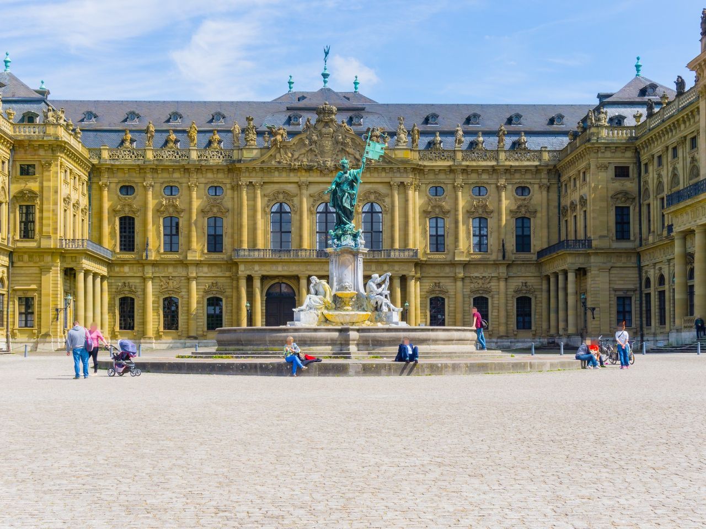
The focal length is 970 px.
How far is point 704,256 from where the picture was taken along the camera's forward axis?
164 feet

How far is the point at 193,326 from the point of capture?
241 ft

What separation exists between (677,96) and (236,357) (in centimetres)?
3691

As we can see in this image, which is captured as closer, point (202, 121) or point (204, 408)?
point (204, 408)

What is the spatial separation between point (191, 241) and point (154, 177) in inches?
222

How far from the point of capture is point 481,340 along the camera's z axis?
142 feet

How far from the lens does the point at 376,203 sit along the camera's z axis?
242 feet

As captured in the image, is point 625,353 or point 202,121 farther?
point 202,121

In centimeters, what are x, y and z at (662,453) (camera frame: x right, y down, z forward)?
(385, 235, 1203)

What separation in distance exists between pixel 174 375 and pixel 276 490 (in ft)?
64.3

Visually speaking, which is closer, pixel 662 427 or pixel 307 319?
pixel 662 427

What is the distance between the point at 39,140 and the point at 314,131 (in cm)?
1979

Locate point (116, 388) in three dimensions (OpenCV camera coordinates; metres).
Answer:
(-5.64, 2.97, 23.11)

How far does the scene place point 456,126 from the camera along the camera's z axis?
7756 centimetres

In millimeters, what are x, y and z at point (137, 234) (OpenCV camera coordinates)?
(-16480, -2300, 74062)

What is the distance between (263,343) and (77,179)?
39951mm

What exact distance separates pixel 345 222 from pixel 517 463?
2876cm

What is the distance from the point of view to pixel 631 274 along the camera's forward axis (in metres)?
65.8

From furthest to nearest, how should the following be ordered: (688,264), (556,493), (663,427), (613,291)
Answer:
(613,291) > (688,264) > (663,427) > (556,493)

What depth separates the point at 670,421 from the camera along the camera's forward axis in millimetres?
15297

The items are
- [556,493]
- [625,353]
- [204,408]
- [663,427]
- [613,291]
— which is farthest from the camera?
[613,291]

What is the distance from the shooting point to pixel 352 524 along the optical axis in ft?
28.1

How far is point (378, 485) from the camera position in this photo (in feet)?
33.5
